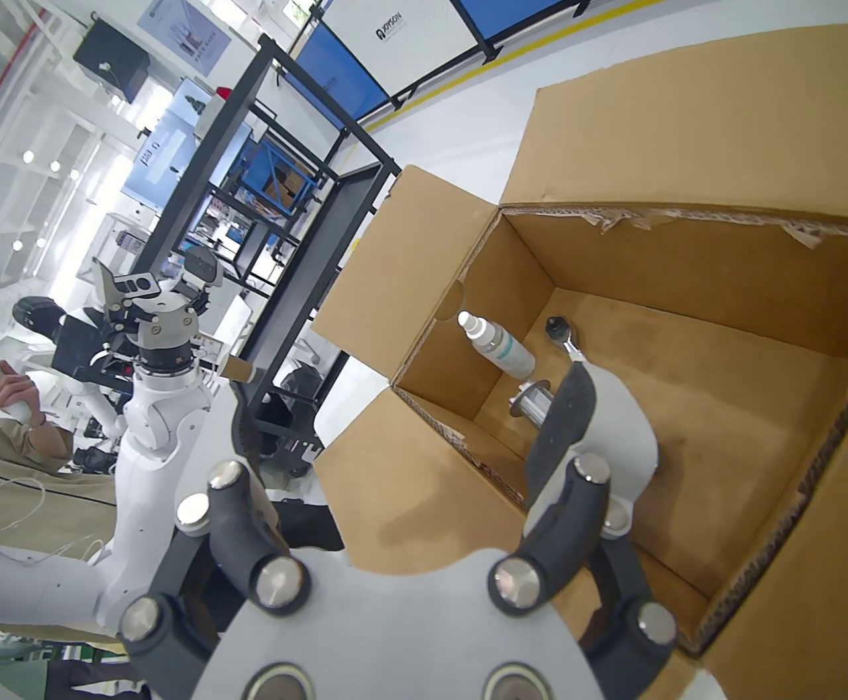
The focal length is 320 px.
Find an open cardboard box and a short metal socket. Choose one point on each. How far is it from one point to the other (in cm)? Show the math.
Open cardboard box: pixel (662, 118), depth ≈ 22.2 cm
Short metal socket: pixel (529, 400), depth ≈ 34.8 cm
Difference across the image ≈ 23.9 cm
Depth difference = 34.8 − 22.2 = 12.6 cm
Total distance = √(difference across the image² + depth difference²) = √(23.9² + 12.6²) = 27.0 cm
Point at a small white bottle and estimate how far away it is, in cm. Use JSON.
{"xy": [499, 343], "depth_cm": 35.5}
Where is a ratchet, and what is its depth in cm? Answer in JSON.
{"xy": [562, 335], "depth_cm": 39.0}
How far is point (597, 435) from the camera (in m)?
0.075
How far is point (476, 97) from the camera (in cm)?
220.9
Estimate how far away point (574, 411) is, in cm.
8.4
